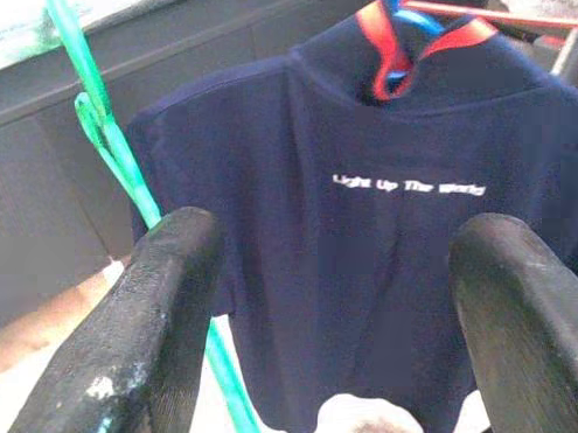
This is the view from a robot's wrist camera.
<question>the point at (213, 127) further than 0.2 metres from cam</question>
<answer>yes</answer>
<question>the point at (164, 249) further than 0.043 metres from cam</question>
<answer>yes</answer>
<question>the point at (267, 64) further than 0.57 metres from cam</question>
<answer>no</answer>
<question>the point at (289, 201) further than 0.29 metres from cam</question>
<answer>yes</answer>
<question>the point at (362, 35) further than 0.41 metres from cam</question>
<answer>no</answer>
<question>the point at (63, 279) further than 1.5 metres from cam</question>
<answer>no</answer>
